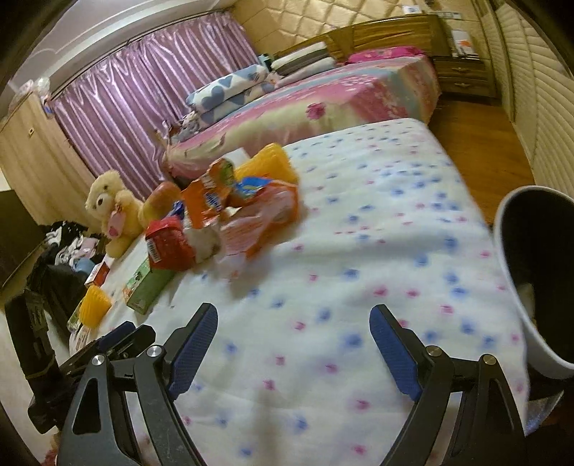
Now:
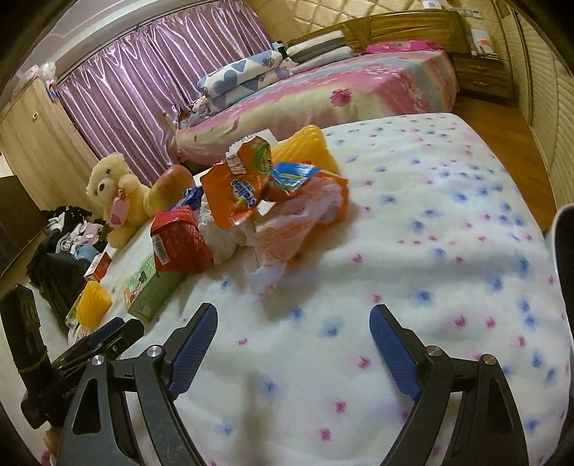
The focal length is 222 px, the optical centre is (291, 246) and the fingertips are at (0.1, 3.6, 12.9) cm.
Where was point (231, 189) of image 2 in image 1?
[204, 200]
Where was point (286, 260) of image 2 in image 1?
[244, 251]
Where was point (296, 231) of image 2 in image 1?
[252, 228]
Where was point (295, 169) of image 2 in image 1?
[256, 181]
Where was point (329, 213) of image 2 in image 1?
[282, 215]
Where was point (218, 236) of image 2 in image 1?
[199, 238]
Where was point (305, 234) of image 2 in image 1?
[260, 231]
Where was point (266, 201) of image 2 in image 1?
[231, 208]
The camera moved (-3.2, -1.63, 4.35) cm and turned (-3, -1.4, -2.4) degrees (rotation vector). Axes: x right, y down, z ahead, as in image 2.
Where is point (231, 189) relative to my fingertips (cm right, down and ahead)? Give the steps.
Match in image 1: (204, 200)
Lens distortion: too large to triangulate
Estimated depth ≈ 14.6 cm
Right of the camera ≈ -4.2 cm
Down from the camera ≈ -4.0 cm
Offset = (right, down, depth) − fingertips = (-4.2, -4.0, 14.6) − (0.1, 3.6, 12.9) = (-4.3, -7.6, 1.7) cm
Would the fingertips close on that exact spot? no
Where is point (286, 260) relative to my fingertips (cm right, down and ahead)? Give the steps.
Match in image 1: (244, 251)
Lens distortion: small
With the camera's turn undone = (244, 251) rotated by (3, 1.4, 2.4) degrees = (250, 238)
Parallax in x = 250 − 286 = -36 px
Pixels from centre = 250 − 291 = -41 px
Depth = (focal length × move right − pixels from centre × move ahead) ÷ parallax = (222 × (-3.2) − (-41) × 4.35) ÷ (-36) = (-710.4 − (-178.35)) ÷ (-36) = -532.05 ÷ (-36) = 14.8 cm
Right of the camera = (x − centre x) × depth ÷ focal length = (286 − 291) × 14.8 ÷ 222 = -0.3 cm
Down from the camera = (y − centre y) × depth ÷ focal length = (260 − 246) × 14.8 ÷ 222 = 0.9 cm
Offset = (right, down, depth) − fingertips = (-0.3, 0.9, 14.8) − (0.1, 3.6, 12.9) = (-0.4, -2.7, 1.9) cm
Would the fingertips close on that exact spot? no
